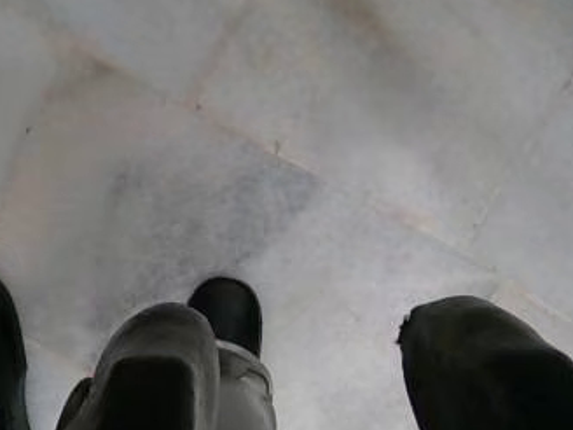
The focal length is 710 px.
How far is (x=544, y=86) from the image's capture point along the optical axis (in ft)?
2.166

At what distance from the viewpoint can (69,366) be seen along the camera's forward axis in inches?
24.84

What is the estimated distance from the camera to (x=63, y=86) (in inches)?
24.94

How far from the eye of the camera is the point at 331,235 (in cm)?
64.4

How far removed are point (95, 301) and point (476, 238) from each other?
34.7 centimetres

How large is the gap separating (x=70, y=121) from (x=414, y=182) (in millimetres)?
314

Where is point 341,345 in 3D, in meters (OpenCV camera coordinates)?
(0.048, 0.118, 0.641)

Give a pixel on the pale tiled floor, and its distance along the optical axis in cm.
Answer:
(348,76), 64.8 cm

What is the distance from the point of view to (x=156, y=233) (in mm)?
635

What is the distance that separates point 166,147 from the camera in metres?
0.637

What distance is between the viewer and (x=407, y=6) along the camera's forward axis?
2.141ft

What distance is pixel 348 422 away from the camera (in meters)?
0.639

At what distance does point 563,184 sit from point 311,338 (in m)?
0.261

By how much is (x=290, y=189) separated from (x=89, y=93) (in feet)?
0.661

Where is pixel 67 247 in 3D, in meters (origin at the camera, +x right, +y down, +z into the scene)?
(-0.201, 0.030, 0.632)
